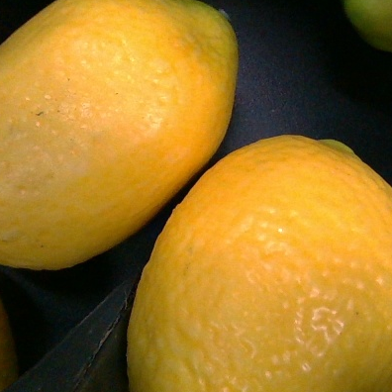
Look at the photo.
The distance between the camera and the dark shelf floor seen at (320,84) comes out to 0.13 m.
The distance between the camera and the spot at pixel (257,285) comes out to 0.06 m.
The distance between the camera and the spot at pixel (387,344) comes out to 0.06 m.
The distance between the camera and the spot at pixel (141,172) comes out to 0.08 m.
